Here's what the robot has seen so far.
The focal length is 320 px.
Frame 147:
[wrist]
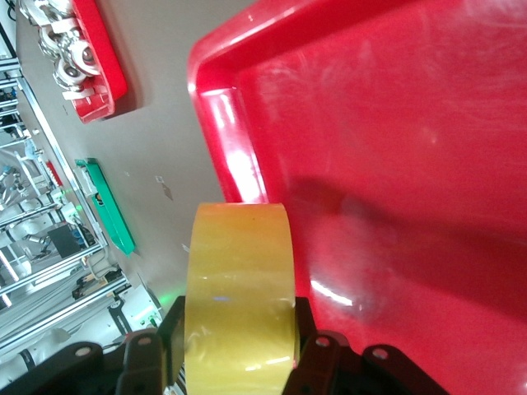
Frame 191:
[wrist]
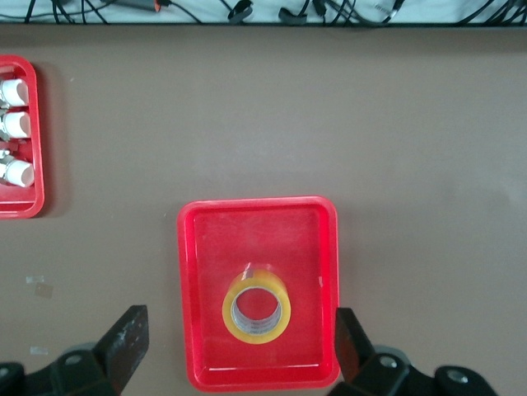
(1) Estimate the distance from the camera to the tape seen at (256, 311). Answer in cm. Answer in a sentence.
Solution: In this image, the depth of the tape seen at (256, 311) is roughly 56.7 centimetres.
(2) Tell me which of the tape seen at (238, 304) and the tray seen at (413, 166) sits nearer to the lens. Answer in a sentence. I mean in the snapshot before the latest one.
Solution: Looking at the tape seen at (238, 304) and the tray seen at (413, 166), the camera sits closer to the tape.
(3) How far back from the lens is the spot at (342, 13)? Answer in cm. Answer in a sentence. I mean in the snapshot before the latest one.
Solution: From where the picture was taken, the spot at (342, 13) is about 14.5 centimetres away.
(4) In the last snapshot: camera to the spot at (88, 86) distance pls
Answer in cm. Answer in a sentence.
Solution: Looking through the camera, the spot at (88, 86) is about 54.3 centimetres away.
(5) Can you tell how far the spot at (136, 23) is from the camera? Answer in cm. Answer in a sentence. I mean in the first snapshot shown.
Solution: The range from the camera to the spot at (136, 23) is 33.8 centimetres.
